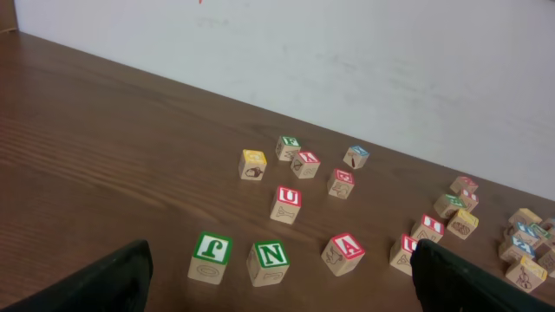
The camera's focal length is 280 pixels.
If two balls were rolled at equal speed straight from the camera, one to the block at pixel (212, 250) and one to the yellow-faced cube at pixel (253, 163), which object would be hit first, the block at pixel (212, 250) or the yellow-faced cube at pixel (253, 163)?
the block

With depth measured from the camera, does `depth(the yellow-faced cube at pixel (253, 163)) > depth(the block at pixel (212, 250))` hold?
yes

